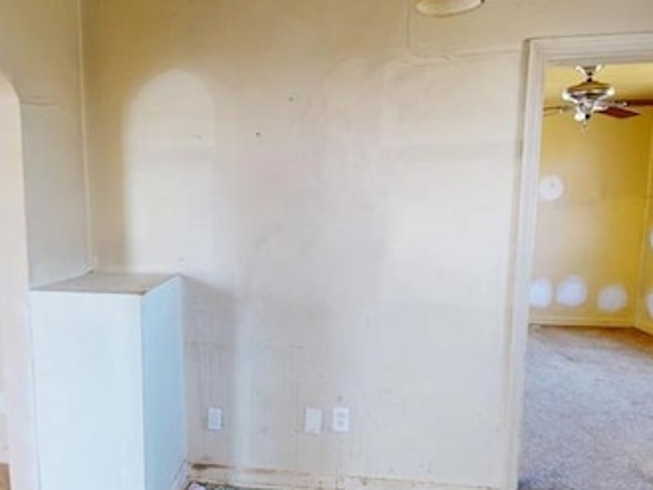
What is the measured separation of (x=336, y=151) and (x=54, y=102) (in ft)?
4.14

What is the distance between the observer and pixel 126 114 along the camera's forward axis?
225 cm

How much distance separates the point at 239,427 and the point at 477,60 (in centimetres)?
201

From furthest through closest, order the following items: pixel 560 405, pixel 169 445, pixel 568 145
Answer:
1. pixel 568 145
2. pixel 560 405
3. pixel 169 445

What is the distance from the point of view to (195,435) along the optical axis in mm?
2425

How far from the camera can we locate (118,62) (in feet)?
7.32

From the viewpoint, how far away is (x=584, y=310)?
614cm

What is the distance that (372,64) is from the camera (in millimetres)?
2262

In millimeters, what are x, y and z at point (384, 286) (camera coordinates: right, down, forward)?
(237, 193, 2363)

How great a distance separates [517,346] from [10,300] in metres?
2.19

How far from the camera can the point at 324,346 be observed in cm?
238

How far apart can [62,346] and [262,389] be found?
98 cm

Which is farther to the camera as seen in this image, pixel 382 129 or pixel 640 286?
pixel 640 286

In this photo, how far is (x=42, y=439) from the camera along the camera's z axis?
1.89 m

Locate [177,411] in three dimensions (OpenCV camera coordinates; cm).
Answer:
(-73, 80, 229)

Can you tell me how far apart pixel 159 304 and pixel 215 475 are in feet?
3.30

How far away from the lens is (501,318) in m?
2.38

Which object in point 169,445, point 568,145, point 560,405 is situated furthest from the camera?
point 568,145

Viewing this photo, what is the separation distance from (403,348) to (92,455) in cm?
145

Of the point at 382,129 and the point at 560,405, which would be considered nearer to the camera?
the point at 382,129

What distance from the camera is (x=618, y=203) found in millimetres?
6028

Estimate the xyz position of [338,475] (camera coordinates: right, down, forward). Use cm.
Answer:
(3, 112, 244)

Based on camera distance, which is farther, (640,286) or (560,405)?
(640,286)
